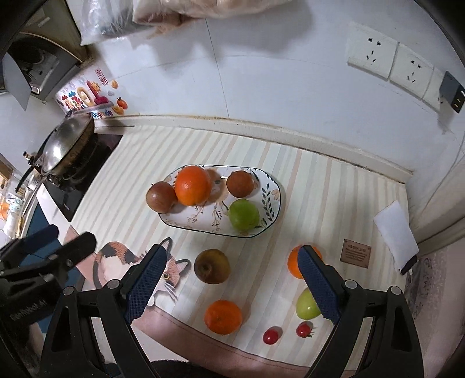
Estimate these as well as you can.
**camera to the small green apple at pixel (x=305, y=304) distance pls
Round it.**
About 24 cm

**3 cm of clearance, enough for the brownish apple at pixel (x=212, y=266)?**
No

